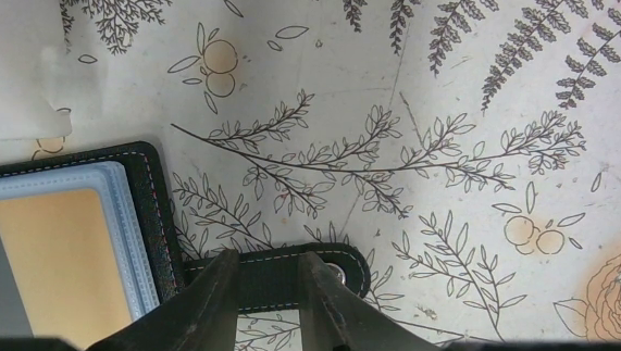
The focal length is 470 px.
Estimate depth: the point at (376,53). I need it in inches. around 5.5 inches
Estimate depth: the point at (170,110). I need it in inches. around 5.6 inches
Estimate depth: the point at (84,246). I need it in inches. around 5.4 inches
Estimate depth: the point at (171,148). I need it in inches. around 5.7 inches
